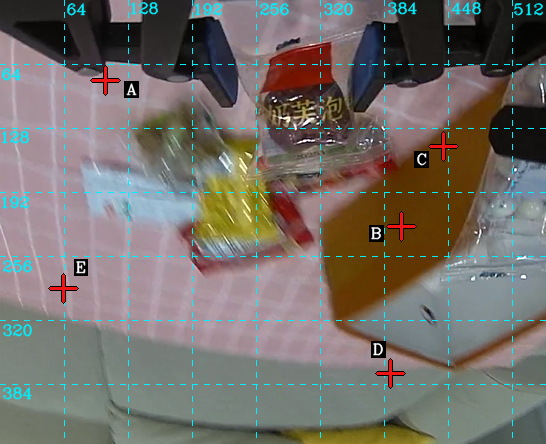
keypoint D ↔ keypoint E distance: 23.0 inches.
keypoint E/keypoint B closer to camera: Keypoint B.
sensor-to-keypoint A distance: 11.0 inches.
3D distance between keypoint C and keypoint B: 2.9 inches.
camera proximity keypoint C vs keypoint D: Keypoint C.
